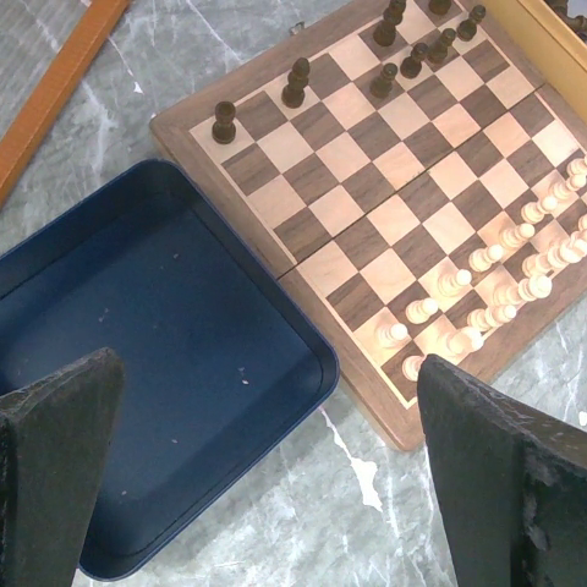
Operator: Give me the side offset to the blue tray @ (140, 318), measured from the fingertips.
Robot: 0.097 m to the left
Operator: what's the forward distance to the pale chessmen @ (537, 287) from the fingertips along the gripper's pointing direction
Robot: 0.140 m
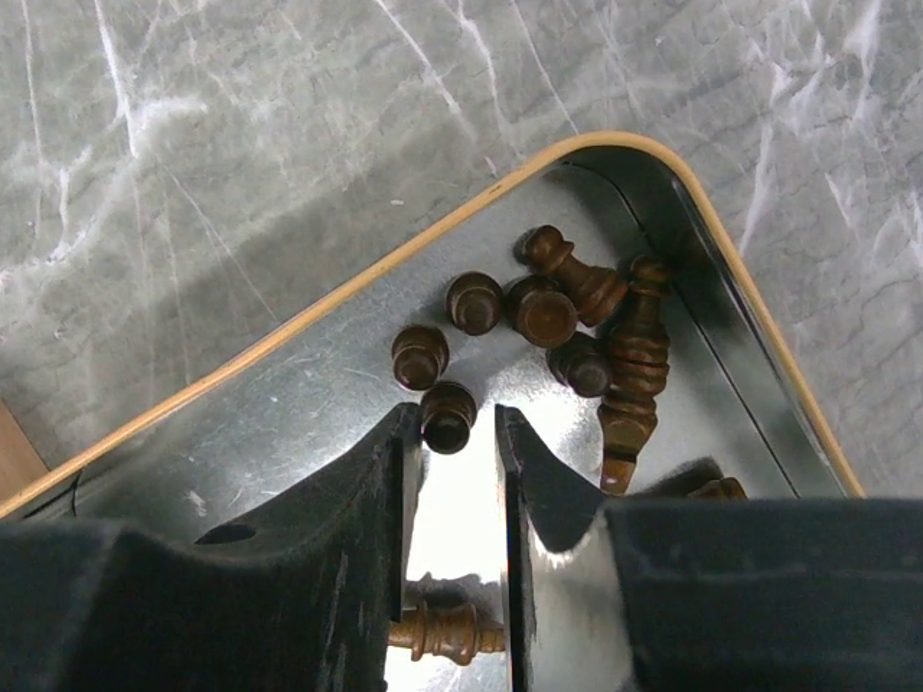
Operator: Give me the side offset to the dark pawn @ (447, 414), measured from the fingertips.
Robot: 0.003 m to the left
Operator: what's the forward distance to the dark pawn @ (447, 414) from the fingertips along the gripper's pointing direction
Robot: 0.005 m
